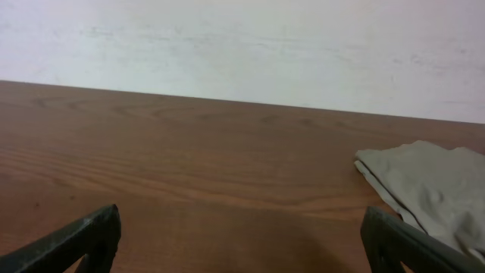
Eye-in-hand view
<question>How much further along its pointing direction must the tool tip go to reach the level of the cloth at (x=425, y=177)?</question>
<answer>9.7 inches.</answer>
<question>With respect to the gripper, is the cloth located on the left or on the right?</question>
<answer>Right.</answer>
